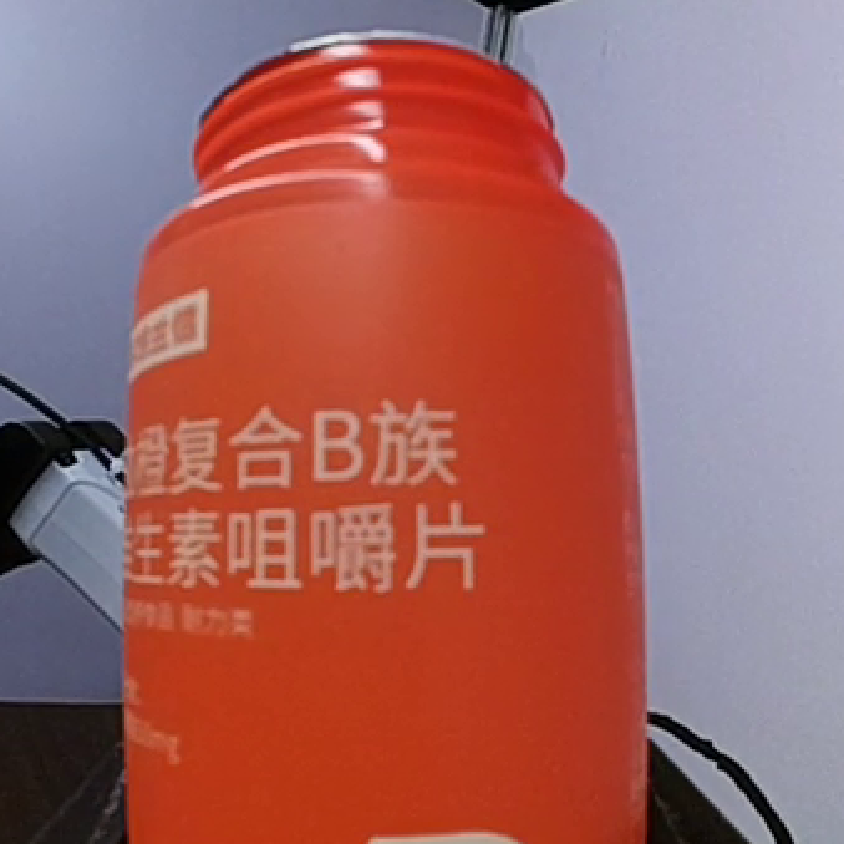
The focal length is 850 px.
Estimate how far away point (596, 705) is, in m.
0.06
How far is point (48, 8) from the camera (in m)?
0.78
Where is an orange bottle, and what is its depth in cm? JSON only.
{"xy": [389, 668], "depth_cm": 5.8}
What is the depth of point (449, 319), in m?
0.07
